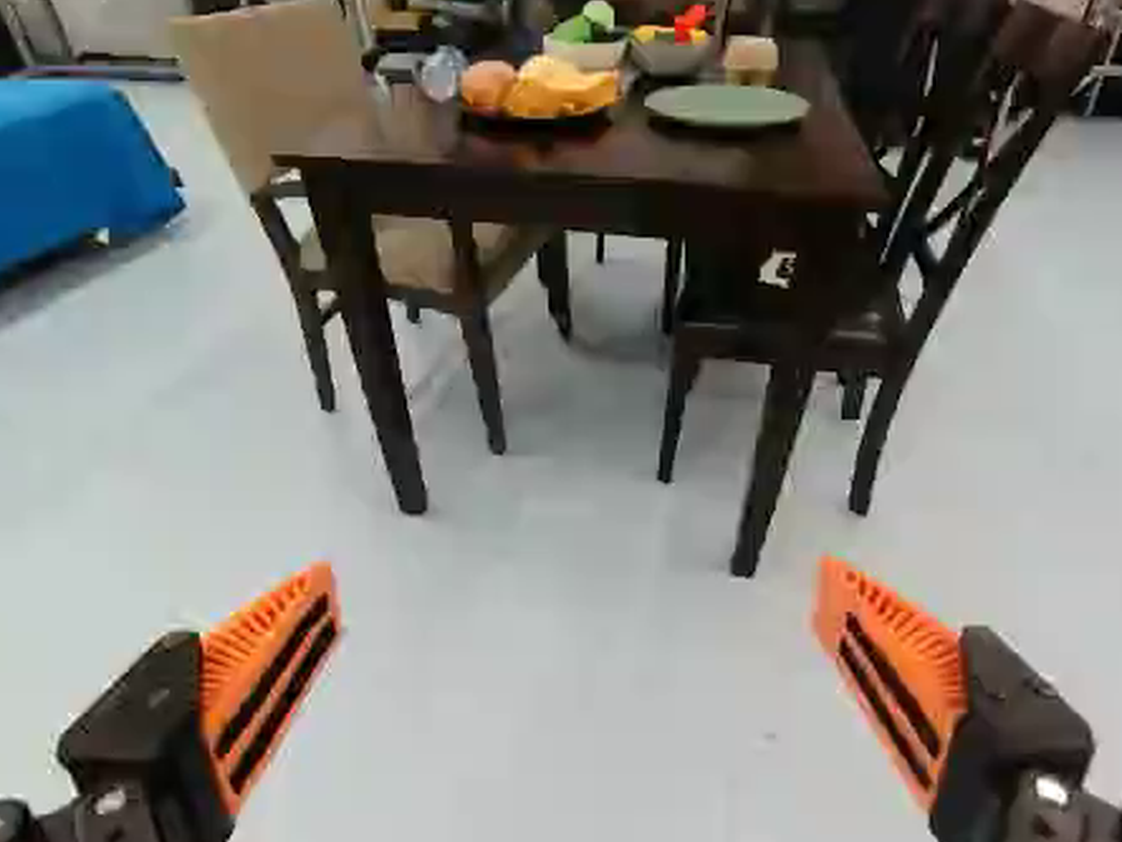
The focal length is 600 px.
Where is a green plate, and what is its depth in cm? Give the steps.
Pixel: (736, 107)
Endpoints: (645, 101), (806, 112)
Size in the image = √((806 − 645)² + (112 − 101)²) = 161 px
True size ≈ 24.6 cm
Depth = focal length × true size / size in the image = 600 × 24.6 / 161 = 91.7 cm
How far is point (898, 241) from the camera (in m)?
1.128
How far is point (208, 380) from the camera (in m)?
1.600
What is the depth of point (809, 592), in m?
1.078
